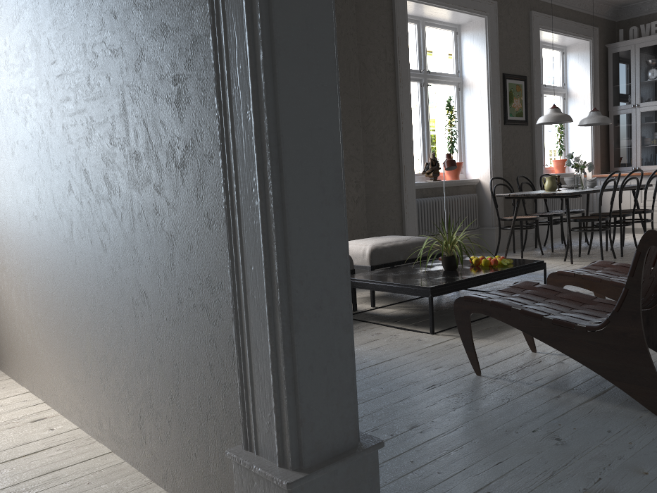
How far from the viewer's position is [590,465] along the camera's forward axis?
1.98 metres

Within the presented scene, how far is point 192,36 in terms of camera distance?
1.57 meters

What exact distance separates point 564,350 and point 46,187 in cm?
224

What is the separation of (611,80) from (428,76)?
3602 millimetres

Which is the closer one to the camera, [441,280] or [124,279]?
[124,279]

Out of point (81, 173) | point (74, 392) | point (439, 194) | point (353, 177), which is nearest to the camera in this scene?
point (81, 173)

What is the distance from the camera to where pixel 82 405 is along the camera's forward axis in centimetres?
257

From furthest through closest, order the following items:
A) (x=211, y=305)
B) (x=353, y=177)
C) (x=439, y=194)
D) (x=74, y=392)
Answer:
(x=439, y=194) > (x=353, y=177) > (x=74, y=392) > (x=211, y=305)

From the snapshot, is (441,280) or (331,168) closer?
(331,168)

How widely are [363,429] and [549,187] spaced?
504cm

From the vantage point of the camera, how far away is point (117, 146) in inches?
79.1

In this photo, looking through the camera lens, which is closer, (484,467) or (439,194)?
(484,467)

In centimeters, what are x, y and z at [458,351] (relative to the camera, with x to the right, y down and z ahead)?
(71, 57, 338)

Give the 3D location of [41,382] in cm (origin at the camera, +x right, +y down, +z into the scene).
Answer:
(-134, 64, 299)

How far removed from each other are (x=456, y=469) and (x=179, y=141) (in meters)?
1.34

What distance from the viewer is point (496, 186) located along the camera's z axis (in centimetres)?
713

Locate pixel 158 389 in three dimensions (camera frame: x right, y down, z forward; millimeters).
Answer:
(-533, 449, 1981)

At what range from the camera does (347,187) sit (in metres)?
5.68

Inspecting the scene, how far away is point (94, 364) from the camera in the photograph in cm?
240

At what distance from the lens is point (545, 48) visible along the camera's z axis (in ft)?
28.8

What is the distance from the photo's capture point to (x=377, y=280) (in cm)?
412

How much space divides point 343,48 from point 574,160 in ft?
9.31

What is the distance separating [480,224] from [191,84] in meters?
6.38
